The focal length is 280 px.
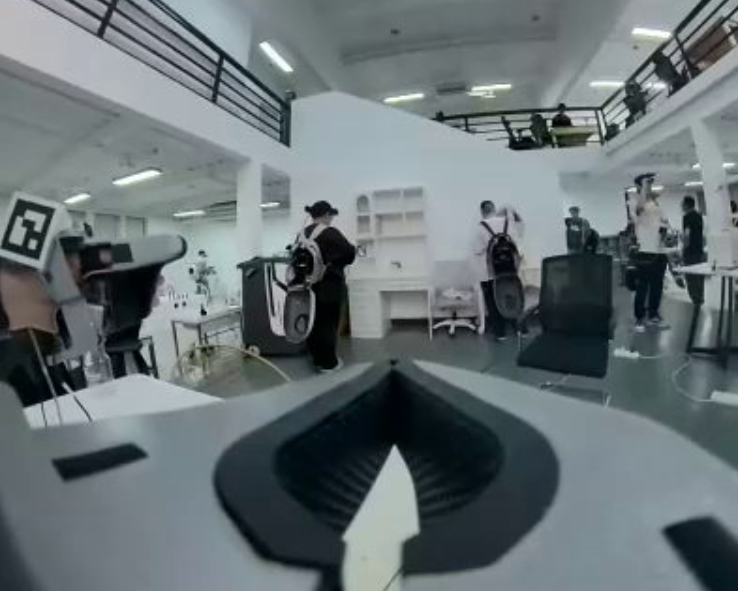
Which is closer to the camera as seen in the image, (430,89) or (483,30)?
(483,30)

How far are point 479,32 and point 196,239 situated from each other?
9289mm

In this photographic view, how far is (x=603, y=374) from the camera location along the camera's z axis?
4.037 feet

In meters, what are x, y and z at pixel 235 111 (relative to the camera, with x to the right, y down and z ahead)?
(-2.199, -2.783, 3.667)

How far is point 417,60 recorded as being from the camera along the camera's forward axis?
581.7 centimetres

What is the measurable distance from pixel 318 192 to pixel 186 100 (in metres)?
2.317

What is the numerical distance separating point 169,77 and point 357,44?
523.6 cm

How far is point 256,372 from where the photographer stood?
3.032 metres

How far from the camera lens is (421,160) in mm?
3697

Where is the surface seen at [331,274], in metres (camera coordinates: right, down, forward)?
(-0.360, -0.191, 2.721)

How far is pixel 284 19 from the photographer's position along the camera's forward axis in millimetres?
3675

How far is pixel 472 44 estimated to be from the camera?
16.189 feet

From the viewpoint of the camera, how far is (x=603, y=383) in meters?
1.857

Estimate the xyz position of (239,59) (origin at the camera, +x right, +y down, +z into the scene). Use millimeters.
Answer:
(-2199, -3614, 3325)

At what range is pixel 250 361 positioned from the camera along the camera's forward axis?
331.2 centimetres

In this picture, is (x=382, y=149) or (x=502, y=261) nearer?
(x=502, y=261)

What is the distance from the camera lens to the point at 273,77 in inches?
225.55

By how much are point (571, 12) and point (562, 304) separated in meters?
6.877

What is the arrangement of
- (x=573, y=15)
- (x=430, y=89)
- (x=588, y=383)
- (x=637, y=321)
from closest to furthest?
(x=588, y=383), (x=637, y=321), (x=573, y=15), (x=430, y=89)

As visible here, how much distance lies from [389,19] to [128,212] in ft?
27.694

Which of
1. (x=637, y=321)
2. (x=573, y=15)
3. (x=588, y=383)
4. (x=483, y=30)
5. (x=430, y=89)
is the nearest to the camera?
(x=588, y=383)

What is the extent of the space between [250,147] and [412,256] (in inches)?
111.06

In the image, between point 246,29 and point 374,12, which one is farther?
point 374,12
